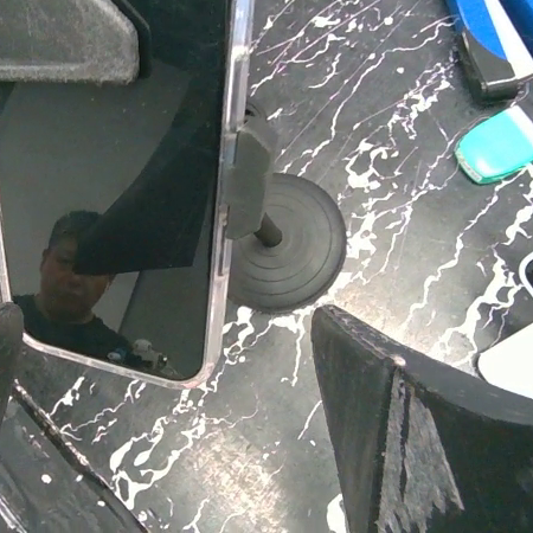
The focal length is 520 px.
The fingertips would draw level with the blue stapler after a forward move of 28.7 centimetres.
Distance from the claw tips to the black round-based phone stand at x=286, y=263 is estimated at 26.6 centimetres.
The side-to-side move that centers the gripper on the blue stapler is 25.6 centimetres right.
